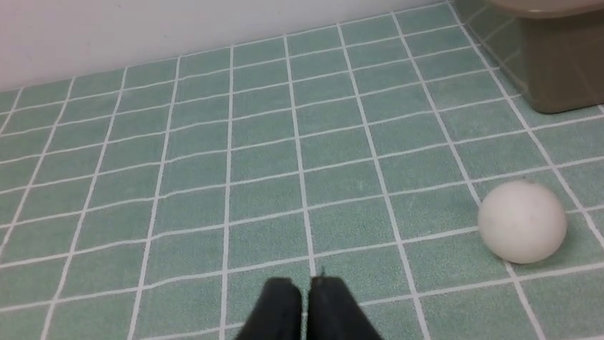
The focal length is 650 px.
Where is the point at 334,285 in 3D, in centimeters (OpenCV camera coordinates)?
(0.5, 2.0, 11.0)

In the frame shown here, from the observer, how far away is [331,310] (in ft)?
0.33

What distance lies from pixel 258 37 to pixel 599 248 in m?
0.34

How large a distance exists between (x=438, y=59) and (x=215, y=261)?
235 millimetres

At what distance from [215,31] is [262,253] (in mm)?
263

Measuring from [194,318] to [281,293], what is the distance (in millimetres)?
231

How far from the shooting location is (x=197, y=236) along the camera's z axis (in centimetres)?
37.2

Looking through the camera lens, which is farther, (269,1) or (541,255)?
(269,1)

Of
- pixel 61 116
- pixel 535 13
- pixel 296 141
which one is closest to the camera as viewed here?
pixel 535 13

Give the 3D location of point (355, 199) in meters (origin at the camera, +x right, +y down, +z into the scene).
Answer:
(0.031, 0.017, 0.374)

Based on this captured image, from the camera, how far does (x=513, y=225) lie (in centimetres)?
30.6

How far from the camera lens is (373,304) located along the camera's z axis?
31.3cm

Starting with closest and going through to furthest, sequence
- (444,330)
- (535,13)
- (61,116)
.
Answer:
(444,330) → (535,13) → (61,116)

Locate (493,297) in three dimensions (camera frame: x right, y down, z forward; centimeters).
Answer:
(8.9, 5.9, 30.5)

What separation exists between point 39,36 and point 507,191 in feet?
1.33

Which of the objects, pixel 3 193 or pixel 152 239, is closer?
pixel 152 239

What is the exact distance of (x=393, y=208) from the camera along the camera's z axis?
364mm

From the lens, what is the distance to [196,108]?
1.591 feet

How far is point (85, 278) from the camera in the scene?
360 millimetres

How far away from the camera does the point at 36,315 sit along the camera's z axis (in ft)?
1.13

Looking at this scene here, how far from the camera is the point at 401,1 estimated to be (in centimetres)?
55.3

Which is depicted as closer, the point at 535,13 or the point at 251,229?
the point at 535,13

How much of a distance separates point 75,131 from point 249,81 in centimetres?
13.7
